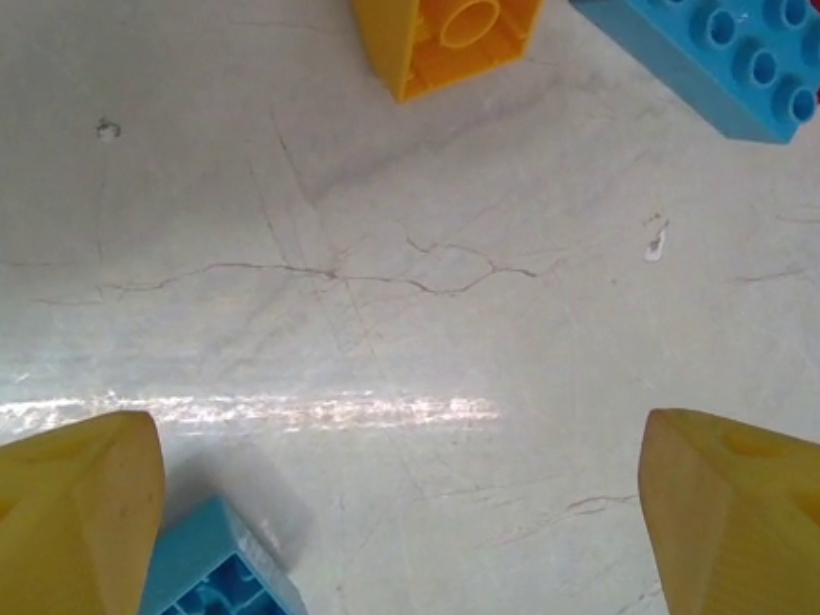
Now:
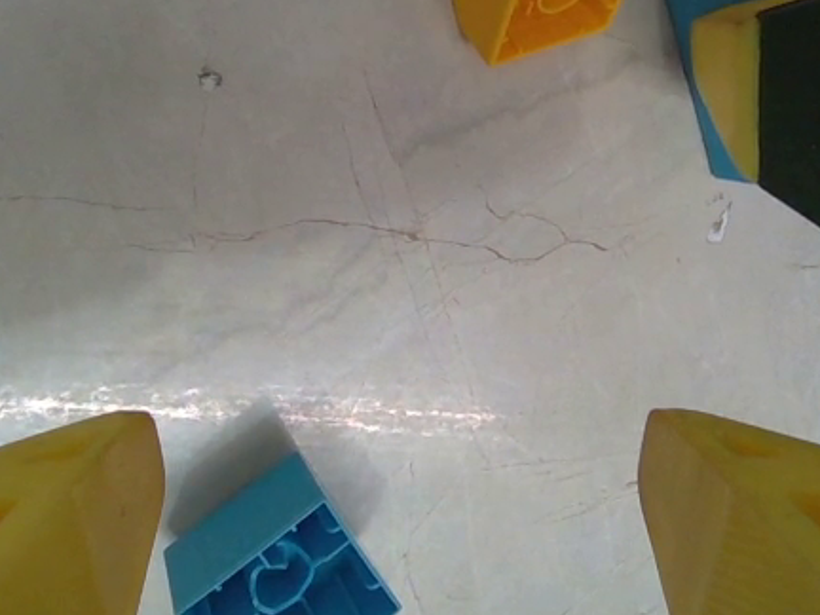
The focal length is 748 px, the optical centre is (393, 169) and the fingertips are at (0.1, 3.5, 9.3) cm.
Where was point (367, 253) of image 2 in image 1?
[283, 294]
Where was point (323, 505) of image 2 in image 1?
[235, 555]
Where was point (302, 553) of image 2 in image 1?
[222, 599]
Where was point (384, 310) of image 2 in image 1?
[305, 349]
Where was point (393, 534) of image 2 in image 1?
[326, 568]
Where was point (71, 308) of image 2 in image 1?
out of view
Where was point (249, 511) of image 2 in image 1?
[166, 559]
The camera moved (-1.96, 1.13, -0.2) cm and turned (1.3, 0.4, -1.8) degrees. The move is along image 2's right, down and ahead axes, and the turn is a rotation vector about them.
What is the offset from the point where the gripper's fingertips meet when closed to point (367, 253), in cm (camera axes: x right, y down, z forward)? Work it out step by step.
Match in image 1: (283, 294)
Lens distortion: small
Corrected for the turn = (283, 294) rotated by (-1.3, -0.4, 1.8) degrees = (273, 308)
Parallax in x = 273 - 367 = -94 px
Pixels from centre = 273 - 393 = -120 px
Depth = (focal length * move right - pixels from centre * move ahead) / parallax = (748 * (-1.96) - (-120) * (-0.2)) / (-94) = (-1466.08 - 24) / (-94) = -1490.08 / (-94) = 15.9 cm
Right of the camera = (x - centre x) * depth / focal length = (367 - 393) * 15.9 / 748 = -0.6 cm
Down from the camera = (y - centre y) * depth / focal length = (253 - 169) * 15.9 / 748 = 1.8 cm
From the fingertips = (right, down, depth) - fingertips = (-0.6, 1.8, 15.9) - (0.1, 3.5, 9.3) = (-0.7, -1.7, 6.6) cm
Would closing now pinch that exact spot? no
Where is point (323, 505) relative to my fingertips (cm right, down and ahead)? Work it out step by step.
Match in image 1: (235, 555)
Lens distortion: small
Corrected for the turn = (235, 555) rotated by (-1.3, -0.4, 1.8) degrees = (215, 572)
Parallax in x = 215 - 323 = -108 px
Pixels from centre = 215 - 393 = -178 px
Depth = (focal length * move right - pixels from centre * move ahead) / parallax = (748 * (-1.96) - (-178) * (-0.2)) / (-108) = (-1466.08 - 35.6) / (-108) = -1501.68 / (-108) = 13.9 cm
Right of the camera = (x - centre x) * depth / focal length = (323 - 393) * 13.9 / 748 = -1.3 cm
Down from the camera = (y - centre y) * depth / focal length = (505 - 169) * 13.9 / 748 = 6.2 cm
From the fingertips = (right, down, depth) - fingertips = (-1.3, 6.2, 13.9) - (0.1, 3.5, 9.3) = (-1.4, 2.7, 4.6) cm
Would closing now pinch that exact spot? no
